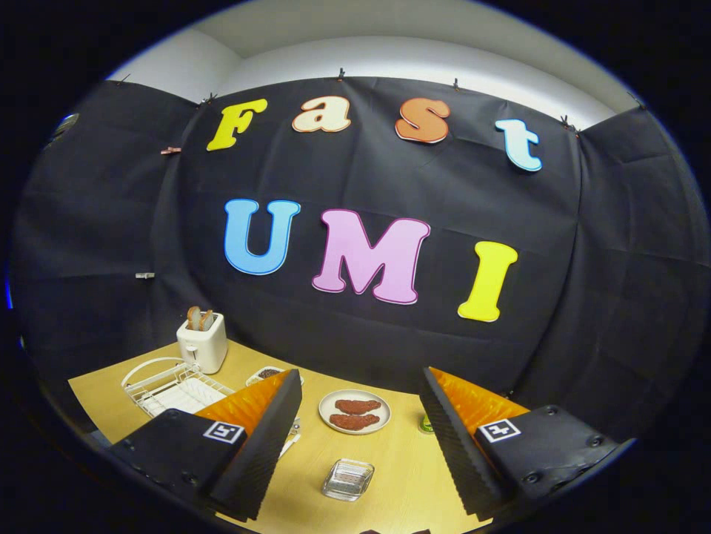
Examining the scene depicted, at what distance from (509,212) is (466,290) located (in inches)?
13.32

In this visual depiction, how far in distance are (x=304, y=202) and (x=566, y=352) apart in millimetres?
1116

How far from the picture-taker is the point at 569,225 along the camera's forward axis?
63.0 centimetres

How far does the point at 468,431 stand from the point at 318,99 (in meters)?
1.060

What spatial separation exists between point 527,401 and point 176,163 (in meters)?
1.999

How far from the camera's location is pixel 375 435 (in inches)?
18.09

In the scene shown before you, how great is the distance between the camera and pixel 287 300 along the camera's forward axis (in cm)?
81.1

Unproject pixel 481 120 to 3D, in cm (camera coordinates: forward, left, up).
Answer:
(64.1, -44.7, 62.3)

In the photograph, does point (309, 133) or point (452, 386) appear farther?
point (309, 133)

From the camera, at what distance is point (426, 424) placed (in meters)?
0.466

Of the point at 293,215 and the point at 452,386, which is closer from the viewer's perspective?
the point at 452,386

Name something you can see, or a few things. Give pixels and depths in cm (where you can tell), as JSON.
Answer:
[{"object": "small clear glass dish", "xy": [348, 479]}, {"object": "white toaster", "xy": [202, 341], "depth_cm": 55.9}, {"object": "white wire dish rack", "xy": [171, 387]}, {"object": "round cream plate", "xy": [355, 411], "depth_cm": 53.7}, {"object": "pale wooden worktop", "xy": [404, 460]}]

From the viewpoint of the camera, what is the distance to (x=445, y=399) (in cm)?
9.6

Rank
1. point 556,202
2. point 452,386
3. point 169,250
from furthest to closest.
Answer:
point 169,250
point 556,202
point 452,386

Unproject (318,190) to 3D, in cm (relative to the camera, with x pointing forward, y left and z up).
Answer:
(75.4, 12.1, 28.8)

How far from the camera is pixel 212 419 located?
0.230 ft

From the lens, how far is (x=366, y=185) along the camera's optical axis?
0.728 meters

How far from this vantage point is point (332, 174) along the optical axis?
2.431 feet
